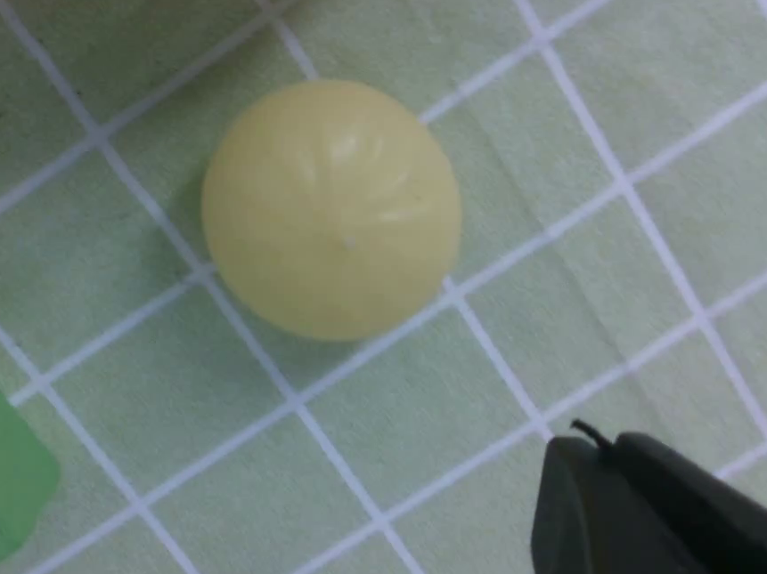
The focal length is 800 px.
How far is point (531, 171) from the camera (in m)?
0.195
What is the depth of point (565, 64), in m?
0.190
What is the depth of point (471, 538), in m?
0.213
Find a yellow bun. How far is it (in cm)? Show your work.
Pixel: (330, 194)
Edges: (252, 107), (409, 315)
Apparent size = √((409 - 252)² + (315 - 107)²) = 261 px
Actual size ≈ 5.3 cm
Distance = focal length × actual size / apparent size = 800 × 5.3 / 261 = 16.2 cm
